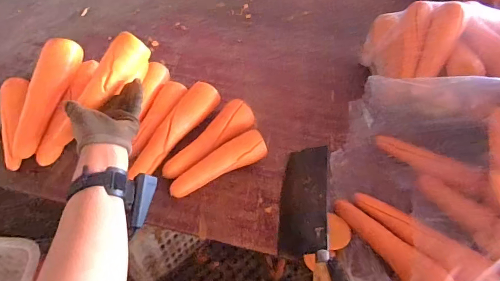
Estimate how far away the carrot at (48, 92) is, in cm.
62.7
